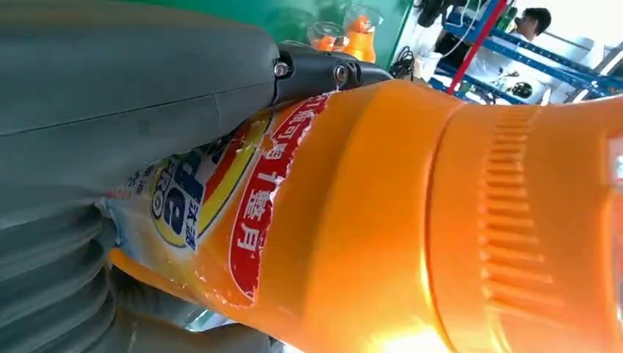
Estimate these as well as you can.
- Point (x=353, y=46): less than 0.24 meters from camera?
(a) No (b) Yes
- a
